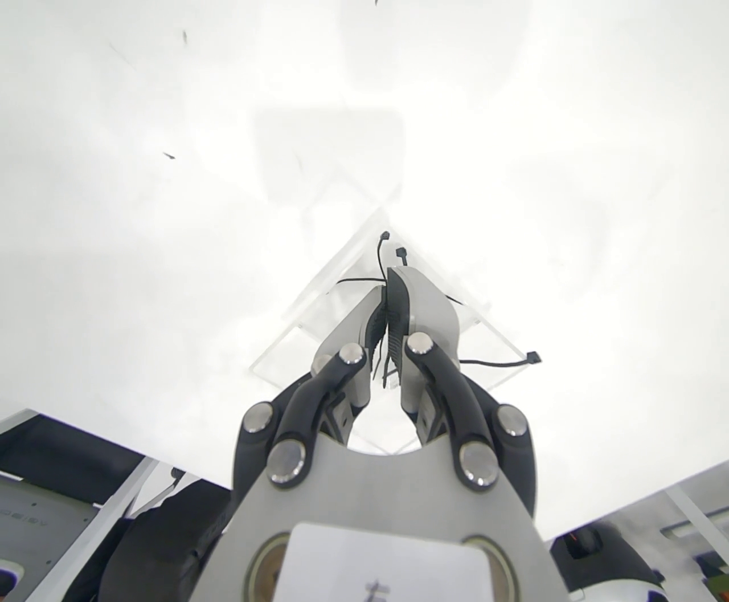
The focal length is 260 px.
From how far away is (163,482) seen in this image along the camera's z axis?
47.84 inches

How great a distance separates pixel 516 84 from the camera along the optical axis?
0.107 metres

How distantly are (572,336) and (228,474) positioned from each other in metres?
0.298

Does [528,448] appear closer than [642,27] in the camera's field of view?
Yes

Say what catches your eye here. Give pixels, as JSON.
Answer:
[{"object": "clear shallow tray", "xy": [285, 341]}, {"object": "black zip tie", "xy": [379, 252]}]

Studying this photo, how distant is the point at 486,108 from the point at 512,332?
0.126m

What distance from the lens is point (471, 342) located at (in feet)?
0.544

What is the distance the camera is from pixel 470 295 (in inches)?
5.94

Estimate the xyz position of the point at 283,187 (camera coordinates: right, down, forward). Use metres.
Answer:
(-0.051, -0.047, 0.126)

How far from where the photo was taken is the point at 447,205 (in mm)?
129

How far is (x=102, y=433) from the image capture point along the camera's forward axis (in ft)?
0.657

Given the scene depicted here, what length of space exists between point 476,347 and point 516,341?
0.086 feet

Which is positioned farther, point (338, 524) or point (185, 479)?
point (185, 479)

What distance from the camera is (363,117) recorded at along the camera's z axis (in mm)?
113

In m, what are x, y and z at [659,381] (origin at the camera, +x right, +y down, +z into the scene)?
(0.193, 0.070, 0.179)

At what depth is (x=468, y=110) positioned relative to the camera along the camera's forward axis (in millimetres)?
111

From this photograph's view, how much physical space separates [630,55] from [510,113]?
0.049 m

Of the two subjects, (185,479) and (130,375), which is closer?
(130,375)
